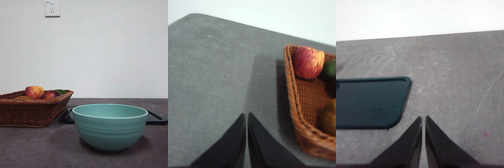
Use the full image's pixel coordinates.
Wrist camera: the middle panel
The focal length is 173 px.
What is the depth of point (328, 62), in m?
0.410
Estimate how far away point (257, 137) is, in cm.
8.7
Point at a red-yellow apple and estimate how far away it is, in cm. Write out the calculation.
Pixel: (308, 62)
Edge pixels: (304, 78), (310, 47)
Span in the image = sqrt((310 - 304)**2 + (78 - 47)**2) = 32 px
True span ~ 7.0 cm
Depth = focal length * true span / span in the image = 173 * 7.0 / 32 = 37.8 cm
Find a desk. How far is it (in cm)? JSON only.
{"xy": [190, 84], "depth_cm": 32.3}
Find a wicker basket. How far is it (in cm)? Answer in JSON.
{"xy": [294, 99], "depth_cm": 25.2}
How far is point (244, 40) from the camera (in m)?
0.561
